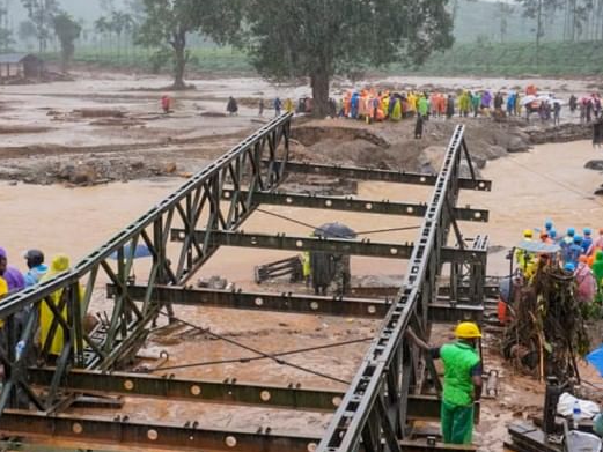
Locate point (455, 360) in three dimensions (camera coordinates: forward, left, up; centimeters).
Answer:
(802, -126, -111)

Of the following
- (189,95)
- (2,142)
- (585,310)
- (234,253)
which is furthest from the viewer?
(189,95)

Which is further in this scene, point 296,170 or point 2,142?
point 2,142

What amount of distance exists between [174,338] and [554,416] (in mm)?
5789

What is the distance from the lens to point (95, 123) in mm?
46628

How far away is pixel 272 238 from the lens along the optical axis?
1064cm

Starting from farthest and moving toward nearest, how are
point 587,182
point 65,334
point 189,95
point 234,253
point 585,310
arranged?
point 189,95
point 587,182
point 234,253
point 585,310
point 65,334

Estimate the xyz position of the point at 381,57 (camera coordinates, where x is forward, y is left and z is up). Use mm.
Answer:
(43004, -3526, 7533)

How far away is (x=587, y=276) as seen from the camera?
525 inches

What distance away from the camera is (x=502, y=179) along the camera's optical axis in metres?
32.3

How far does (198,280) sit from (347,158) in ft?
53.5

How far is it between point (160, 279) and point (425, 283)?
3270 millimetres

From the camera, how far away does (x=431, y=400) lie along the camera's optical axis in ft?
24.2

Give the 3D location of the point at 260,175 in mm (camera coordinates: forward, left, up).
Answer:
(13041, 558, 694)

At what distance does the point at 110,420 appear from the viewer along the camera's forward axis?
7119 millimetres

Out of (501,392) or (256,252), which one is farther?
(256,252)

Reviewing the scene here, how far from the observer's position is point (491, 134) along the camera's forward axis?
39.2m

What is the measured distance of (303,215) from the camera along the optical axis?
2637 cm

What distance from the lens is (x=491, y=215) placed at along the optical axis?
2636cm

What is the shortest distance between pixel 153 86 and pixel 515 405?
218 feet

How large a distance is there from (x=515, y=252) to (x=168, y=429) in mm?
7827

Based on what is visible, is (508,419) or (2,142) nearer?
(508,419)

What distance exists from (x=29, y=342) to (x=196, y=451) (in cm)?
180
